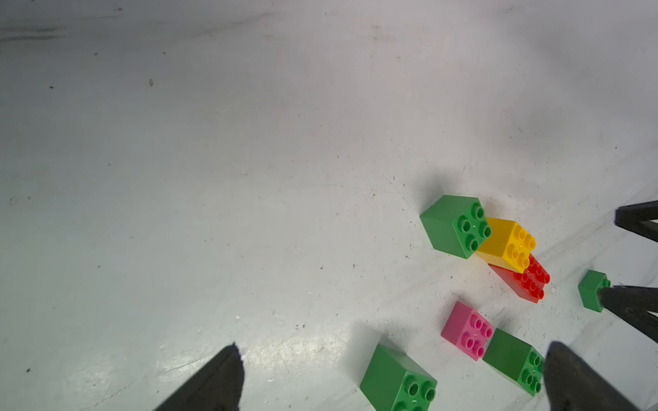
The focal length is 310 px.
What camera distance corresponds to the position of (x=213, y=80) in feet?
0.614

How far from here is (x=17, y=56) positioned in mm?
159

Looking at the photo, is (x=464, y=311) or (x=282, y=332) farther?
(x=464, y=311)

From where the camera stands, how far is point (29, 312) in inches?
6.73

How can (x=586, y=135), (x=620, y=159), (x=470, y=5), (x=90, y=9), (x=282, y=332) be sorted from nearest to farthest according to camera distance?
(x=90, y=9) < (x=282, y=332) < (x=470, y=5) < (x=586, y=135) < (x=620, y=159)

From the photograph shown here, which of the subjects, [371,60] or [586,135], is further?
[586,135]

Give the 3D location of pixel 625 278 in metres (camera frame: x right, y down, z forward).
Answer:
(0.427, 0.101, 0.398)

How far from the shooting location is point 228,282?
20.1 centimetres

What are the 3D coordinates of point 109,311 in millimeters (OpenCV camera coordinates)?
(-107, 48, 181)

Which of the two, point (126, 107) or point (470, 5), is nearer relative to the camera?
point (126, 107)

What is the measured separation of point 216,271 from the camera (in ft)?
0.649

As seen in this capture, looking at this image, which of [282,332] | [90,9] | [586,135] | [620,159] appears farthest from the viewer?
[620,159]

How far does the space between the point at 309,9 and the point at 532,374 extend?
0.325 metres

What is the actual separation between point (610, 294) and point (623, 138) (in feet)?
1.100

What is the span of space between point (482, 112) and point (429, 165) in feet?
0.259

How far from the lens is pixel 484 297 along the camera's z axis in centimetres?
28.6

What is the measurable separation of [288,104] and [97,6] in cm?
9.9

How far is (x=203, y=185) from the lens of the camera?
19.1 centimetres

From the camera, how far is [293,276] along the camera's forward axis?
0.215 metres

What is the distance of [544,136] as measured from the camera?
30.5cm

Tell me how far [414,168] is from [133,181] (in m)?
0.180

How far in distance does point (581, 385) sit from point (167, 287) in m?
0.188

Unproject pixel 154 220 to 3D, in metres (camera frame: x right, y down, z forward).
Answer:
(-0.090, 0.006, 0.184)
